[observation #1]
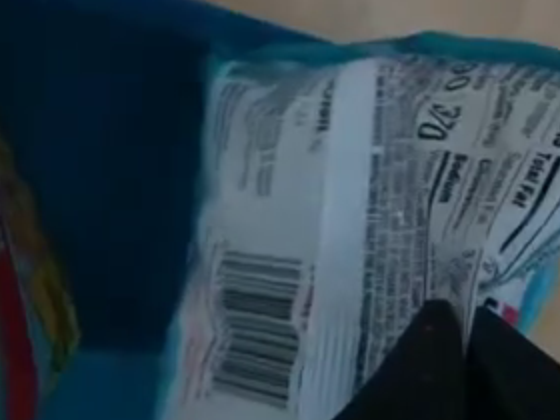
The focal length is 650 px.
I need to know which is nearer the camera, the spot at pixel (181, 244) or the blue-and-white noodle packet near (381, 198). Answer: the blue-and-white noodle packet near (381, 198)
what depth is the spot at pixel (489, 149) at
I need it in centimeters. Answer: around 11.1 centimeters
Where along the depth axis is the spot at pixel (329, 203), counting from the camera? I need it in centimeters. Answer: around 12.1 centimeters
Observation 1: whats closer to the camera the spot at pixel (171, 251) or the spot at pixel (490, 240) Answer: the spot at pixel (490, 240)
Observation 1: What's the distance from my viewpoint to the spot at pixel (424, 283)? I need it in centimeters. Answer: around 10.9 centimeters
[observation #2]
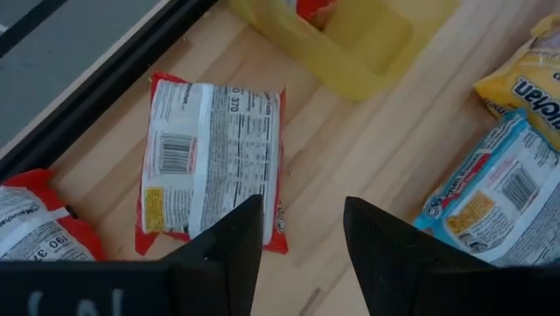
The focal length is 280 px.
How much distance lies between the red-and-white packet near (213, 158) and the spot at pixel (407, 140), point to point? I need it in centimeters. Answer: around 17.6 centimeters
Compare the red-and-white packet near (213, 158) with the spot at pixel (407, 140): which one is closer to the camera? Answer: the red-and-white packet near (213, 158)
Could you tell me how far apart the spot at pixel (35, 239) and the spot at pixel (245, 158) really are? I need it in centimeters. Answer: around 15.2 centimeters
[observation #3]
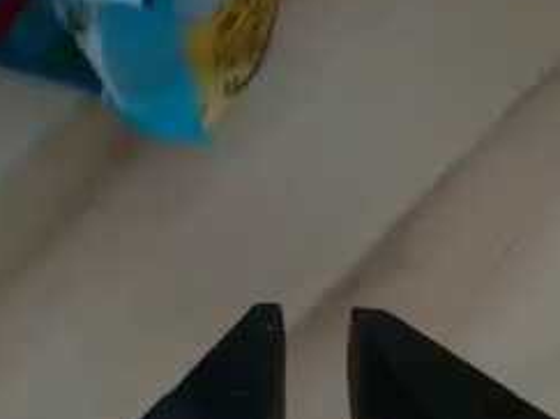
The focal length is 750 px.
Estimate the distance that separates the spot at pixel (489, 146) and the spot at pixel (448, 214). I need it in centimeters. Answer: around 2.5 centimeters
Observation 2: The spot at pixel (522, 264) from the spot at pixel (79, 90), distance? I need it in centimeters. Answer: around 37.5 centimeters
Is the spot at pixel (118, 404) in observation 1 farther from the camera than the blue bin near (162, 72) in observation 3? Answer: yes
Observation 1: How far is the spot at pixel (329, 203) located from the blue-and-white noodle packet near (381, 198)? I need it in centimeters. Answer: around 1.0 centimeters
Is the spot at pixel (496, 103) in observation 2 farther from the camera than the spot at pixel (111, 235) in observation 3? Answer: yes
